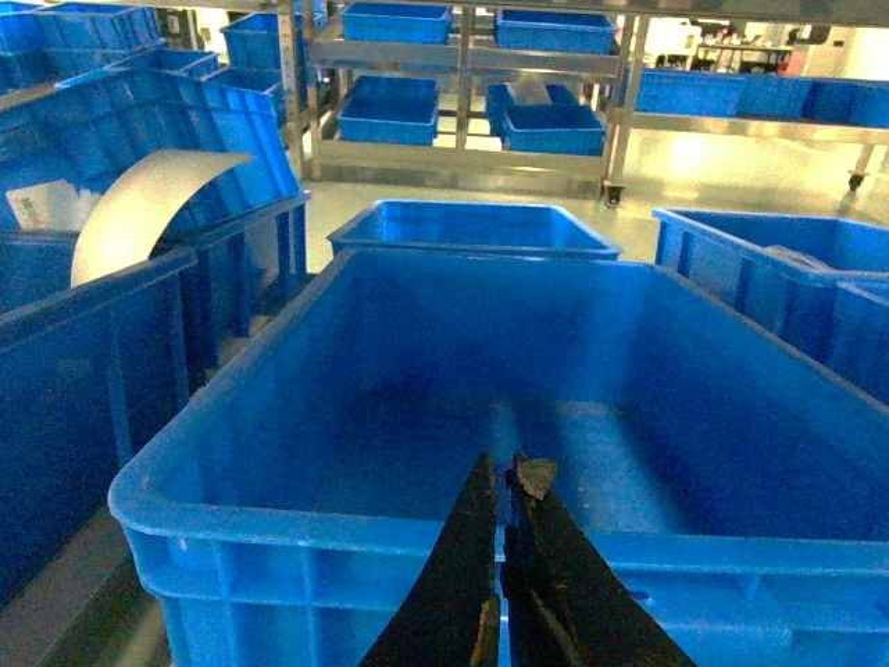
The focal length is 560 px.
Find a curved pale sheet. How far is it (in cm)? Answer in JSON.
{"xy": [128, 221], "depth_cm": 48.5}
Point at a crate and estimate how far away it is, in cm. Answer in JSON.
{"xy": [775, 267], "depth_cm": 59.7}
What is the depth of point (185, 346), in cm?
55.6
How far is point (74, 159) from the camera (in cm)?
54.9
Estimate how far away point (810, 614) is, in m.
0.168
